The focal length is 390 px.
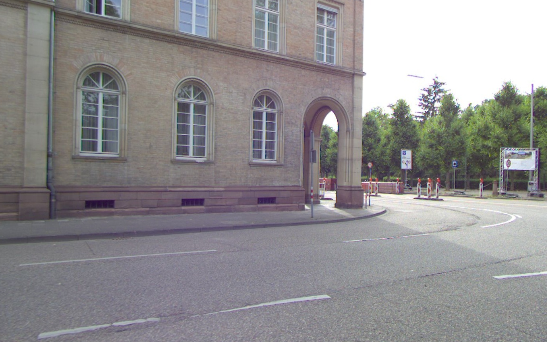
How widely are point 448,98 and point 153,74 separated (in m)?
38.8

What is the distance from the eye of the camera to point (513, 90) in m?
37.0

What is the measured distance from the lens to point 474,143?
39.4 meters

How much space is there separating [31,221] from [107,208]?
7.32ft

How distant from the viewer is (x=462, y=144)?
42198 millimetres

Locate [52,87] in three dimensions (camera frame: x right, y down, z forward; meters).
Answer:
(-6.50, -2.37, 11.59)

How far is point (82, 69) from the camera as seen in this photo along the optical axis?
39.6ft

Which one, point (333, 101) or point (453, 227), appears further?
point (333, 101)

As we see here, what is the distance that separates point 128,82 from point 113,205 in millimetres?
3853

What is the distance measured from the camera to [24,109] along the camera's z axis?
10.9 m

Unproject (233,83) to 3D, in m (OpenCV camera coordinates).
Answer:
(-1.49, -3.14, 14.67)

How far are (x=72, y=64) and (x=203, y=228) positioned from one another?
20.6ft

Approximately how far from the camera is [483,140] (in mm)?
38543

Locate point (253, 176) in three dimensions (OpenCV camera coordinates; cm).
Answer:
(-78, 22, 1516)

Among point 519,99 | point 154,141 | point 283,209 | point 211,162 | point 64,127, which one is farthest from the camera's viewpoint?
point 519,99

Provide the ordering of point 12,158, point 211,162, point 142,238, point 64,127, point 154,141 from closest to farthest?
point 142,238 → point 12,158 → point 64,127 → point 154,141 → point 211,162

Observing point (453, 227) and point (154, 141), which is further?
point (154, 141)

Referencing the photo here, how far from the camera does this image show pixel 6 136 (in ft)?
35.3

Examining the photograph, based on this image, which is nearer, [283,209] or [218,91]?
[218,91]

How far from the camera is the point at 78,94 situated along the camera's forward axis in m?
12.2

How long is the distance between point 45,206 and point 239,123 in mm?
6904

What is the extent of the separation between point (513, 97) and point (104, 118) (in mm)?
37682

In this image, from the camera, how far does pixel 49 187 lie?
11411 mm
